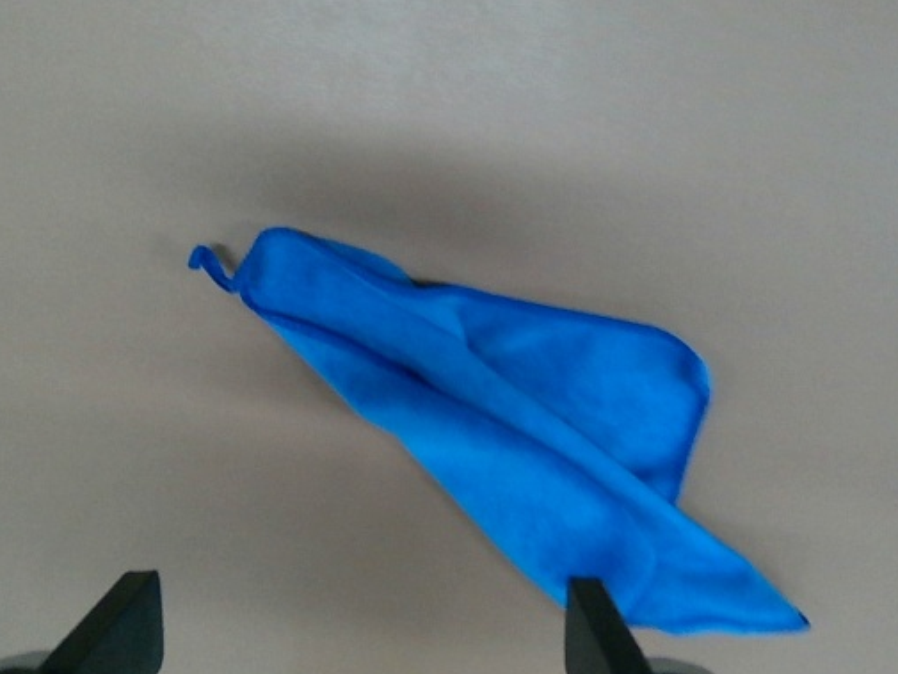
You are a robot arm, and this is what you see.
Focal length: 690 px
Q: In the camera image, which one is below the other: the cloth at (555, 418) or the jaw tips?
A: the jaw tips
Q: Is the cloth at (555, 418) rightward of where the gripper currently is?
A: yep
